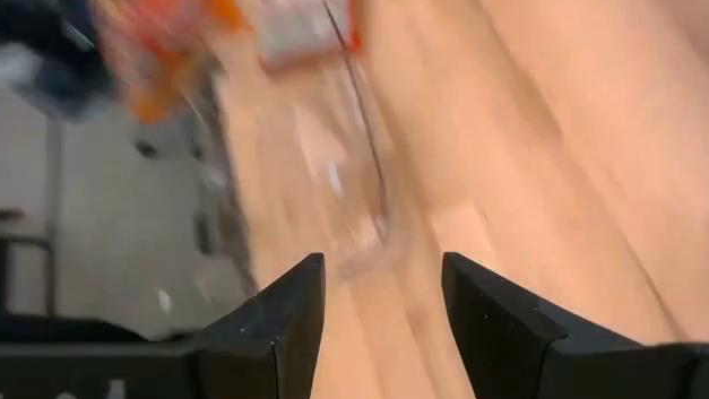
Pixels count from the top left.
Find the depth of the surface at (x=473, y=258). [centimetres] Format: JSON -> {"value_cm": 32.1}
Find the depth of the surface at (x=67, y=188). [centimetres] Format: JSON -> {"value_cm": 205.5}
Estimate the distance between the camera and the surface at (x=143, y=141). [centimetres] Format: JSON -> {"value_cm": 185.9}
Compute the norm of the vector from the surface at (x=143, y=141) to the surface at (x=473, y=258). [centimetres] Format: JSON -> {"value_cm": 197.4}
